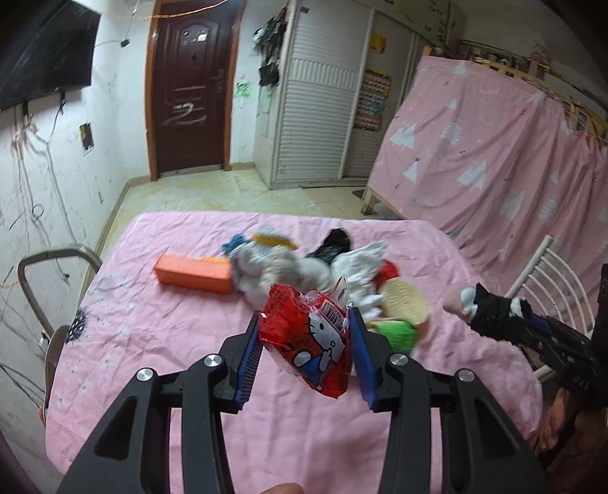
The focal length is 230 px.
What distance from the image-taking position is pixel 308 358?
0.310ft

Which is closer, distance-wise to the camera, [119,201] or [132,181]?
[119,201]

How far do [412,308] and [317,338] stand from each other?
0.588ft

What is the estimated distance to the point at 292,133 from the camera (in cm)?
178.7

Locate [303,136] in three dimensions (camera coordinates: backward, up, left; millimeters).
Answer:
(-1853, 1073, 15)

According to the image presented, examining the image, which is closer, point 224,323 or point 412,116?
point 224,323

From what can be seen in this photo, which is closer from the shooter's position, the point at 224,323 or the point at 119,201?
the point at 224,323

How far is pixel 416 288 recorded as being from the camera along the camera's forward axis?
264 millimetres

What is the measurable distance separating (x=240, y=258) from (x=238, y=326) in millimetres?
65

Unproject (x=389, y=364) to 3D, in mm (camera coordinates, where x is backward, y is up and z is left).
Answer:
(-72, -37, -29)

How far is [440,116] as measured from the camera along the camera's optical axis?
1.163 m

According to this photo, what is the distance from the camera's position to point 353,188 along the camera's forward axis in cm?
238.2

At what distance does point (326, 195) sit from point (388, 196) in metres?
0.677

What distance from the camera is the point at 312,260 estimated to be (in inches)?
7.92

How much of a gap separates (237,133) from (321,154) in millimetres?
930

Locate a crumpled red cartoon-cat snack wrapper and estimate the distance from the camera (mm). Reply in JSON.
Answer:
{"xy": [308, 342], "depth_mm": 96}

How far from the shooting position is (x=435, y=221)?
1350 millimetres

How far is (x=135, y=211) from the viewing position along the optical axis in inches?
61.98
